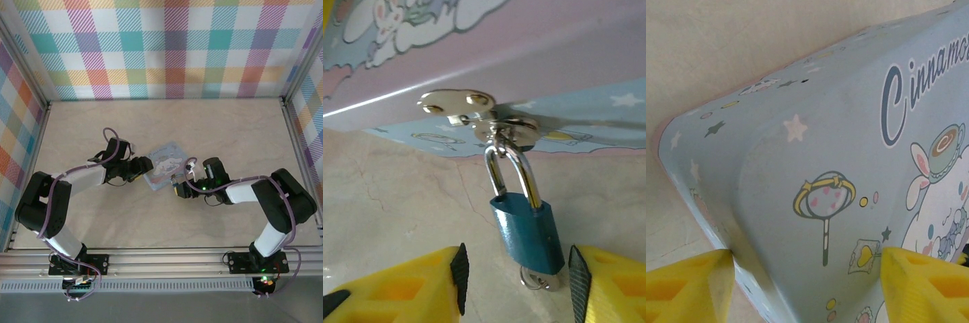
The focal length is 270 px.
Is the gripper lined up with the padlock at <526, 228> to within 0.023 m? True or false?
True
